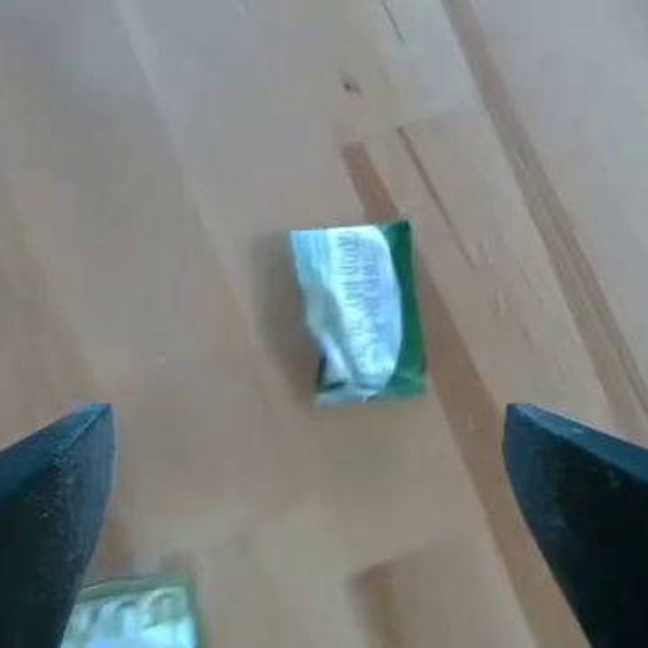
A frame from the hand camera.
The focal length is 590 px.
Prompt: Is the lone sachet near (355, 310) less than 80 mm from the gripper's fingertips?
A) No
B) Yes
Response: B) Yes

